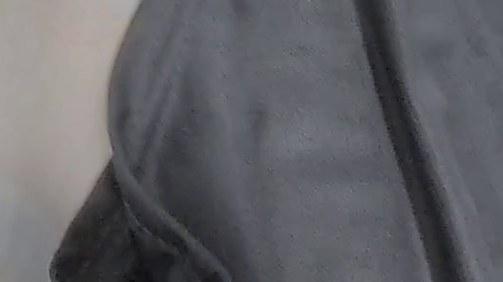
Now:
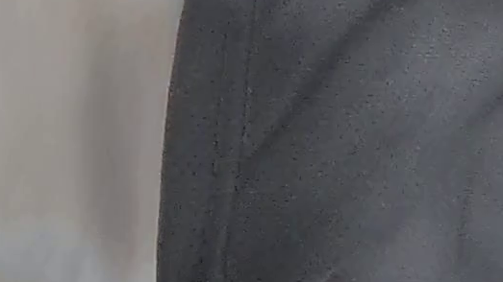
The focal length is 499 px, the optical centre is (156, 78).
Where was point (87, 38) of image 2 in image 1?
out of view
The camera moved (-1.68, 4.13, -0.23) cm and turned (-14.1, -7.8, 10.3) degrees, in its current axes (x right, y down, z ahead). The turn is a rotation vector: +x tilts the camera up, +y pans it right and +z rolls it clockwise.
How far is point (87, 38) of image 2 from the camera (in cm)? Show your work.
Same point in image 1: out of view, so can't triangulate
Depth by eye ≈ 11.0 cm
